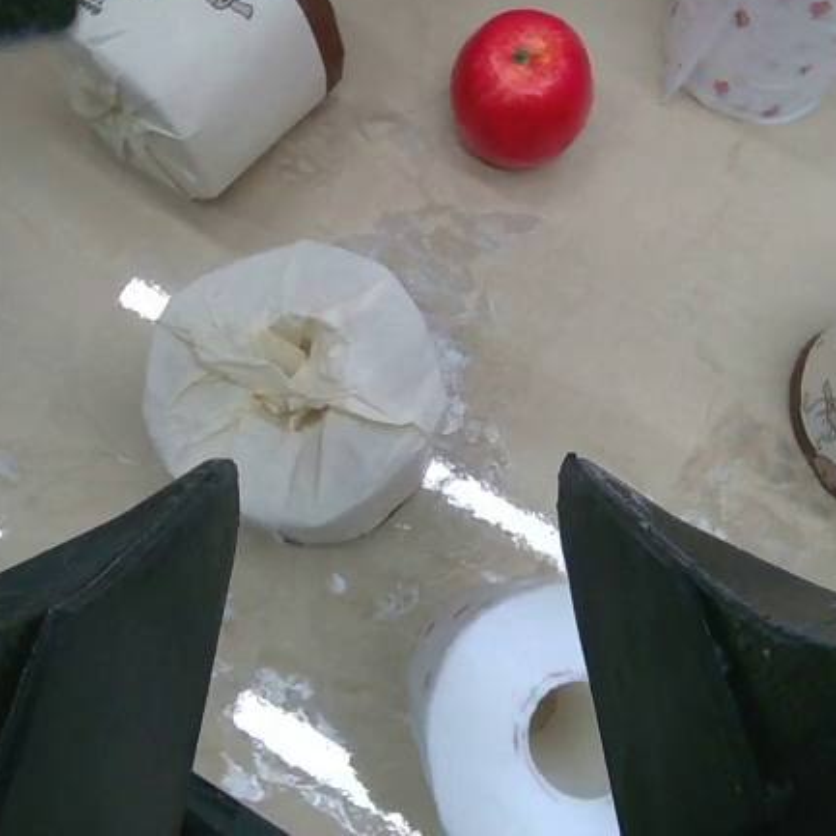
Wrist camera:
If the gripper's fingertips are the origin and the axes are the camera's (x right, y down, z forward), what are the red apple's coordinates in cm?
[6.2, -17.3, 22.9]

